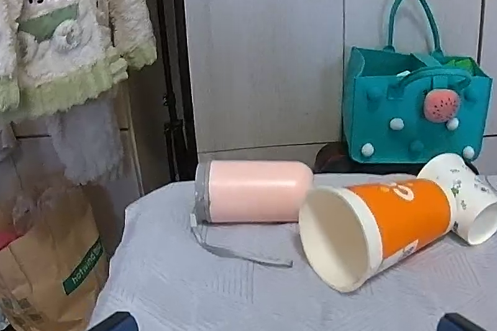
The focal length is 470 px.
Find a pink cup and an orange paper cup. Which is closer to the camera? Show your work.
Pink cup: at (255, 192), depth ~ 45.6 cm
Orange paper cup: at (376, 225), depth ~ 35.9 cm
Depths: 35.9 < 45.6
Closer: orange paper cup
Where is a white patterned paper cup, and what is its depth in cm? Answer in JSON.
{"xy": [463, 197], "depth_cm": 43.3}
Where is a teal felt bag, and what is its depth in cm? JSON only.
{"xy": [413, 104], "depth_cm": 88.7}
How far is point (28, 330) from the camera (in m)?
0.997
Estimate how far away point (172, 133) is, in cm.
116.3
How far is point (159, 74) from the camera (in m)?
1.171
